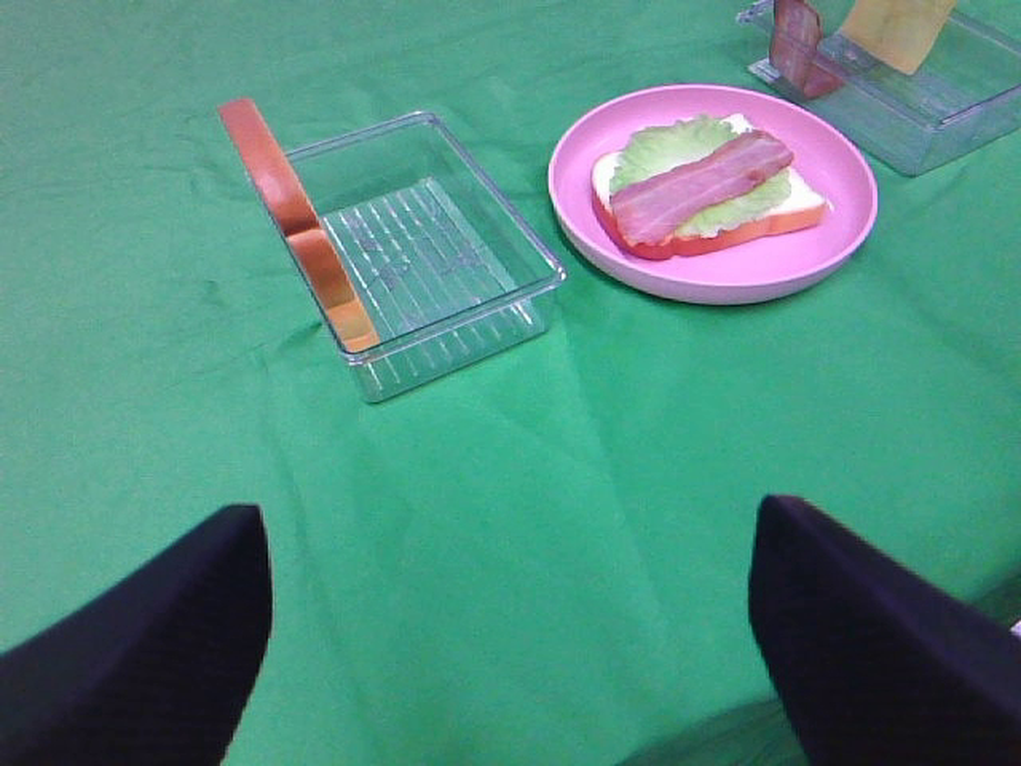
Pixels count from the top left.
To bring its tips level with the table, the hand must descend 0.242 m.
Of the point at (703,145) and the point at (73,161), the point at (73,161) is lower.
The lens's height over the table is 0.354 m.
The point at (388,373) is 0.022 m above the table.
